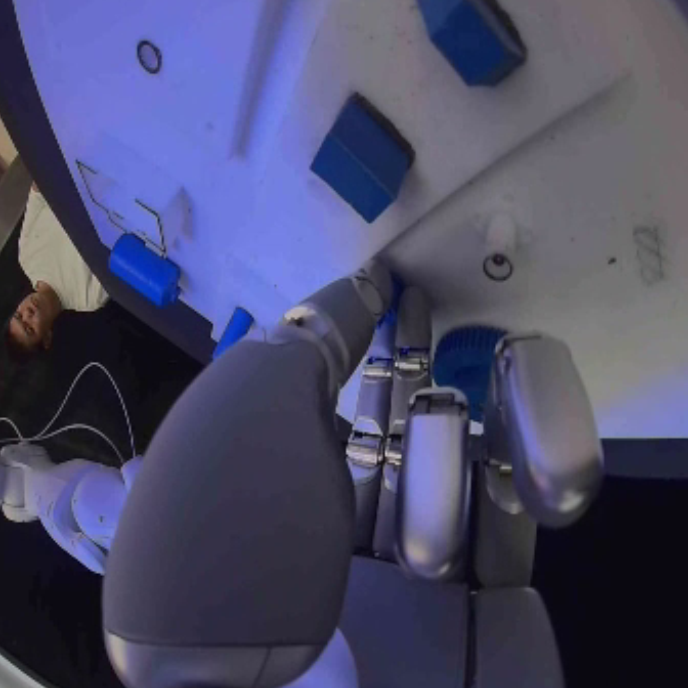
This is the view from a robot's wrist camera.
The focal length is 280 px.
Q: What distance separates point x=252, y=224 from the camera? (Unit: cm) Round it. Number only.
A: 14
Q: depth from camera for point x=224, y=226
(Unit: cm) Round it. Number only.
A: 15
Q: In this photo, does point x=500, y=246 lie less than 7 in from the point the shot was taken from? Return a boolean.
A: True
